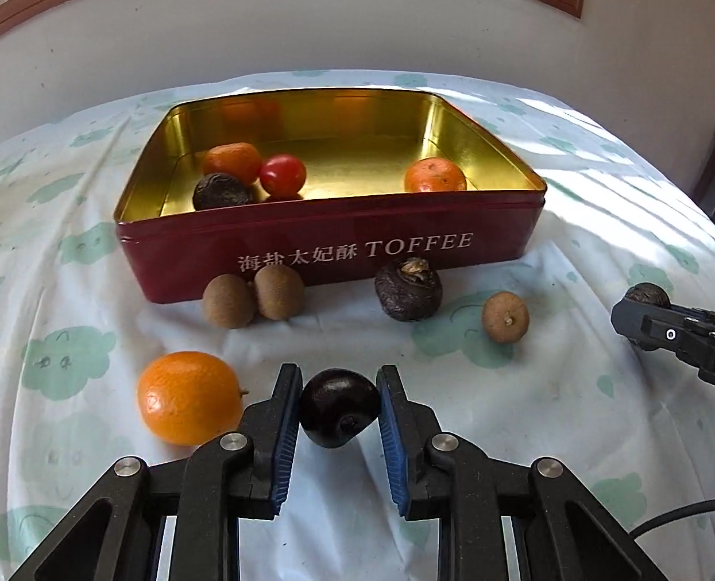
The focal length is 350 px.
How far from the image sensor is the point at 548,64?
65.2 centimetres

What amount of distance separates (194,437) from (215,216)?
0.088 m

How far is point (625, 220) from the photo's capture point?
271 mm

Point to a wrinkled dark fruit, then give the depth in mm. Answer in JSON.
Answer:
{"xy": [221, 191], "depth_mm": 187}

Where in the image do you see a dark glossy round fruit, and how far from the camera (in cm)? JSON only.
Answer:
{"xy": [339, 414], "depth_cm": 10.5}

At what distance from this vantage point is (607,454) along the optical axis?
4.88 inches

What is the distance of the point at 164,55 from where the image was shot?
46.0 cm

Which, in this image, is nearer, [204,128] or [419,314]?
[419,314]

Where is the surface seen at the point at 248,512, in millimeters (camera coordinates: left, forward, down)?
(24, 67, 51)

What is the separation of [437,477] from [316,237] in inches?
4.52

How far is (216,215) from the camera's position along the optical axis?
13.7 cm

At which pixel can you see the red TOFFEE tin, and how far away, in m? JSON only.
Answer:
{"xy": [336, 250], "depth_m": 0.167}

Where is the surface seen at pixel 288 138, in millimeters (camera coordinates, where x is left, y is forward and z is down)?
(60, 290, -135)

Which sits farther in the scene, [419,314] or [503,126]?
[503,126]

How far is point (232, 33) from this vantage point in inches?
18.73

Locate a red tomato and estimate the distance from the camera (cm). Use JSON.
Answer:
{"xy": [282, 175], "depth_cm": 21.4}

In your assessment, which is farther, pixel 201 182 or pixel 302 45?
pixel 302 45

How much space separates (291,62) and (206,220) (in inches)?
22.52

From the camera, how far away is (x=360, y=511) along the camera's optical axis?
10.9 centimetres

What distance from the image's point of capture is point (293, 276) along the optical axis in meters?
0.157

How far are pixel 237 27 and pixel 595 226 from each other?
622 mm
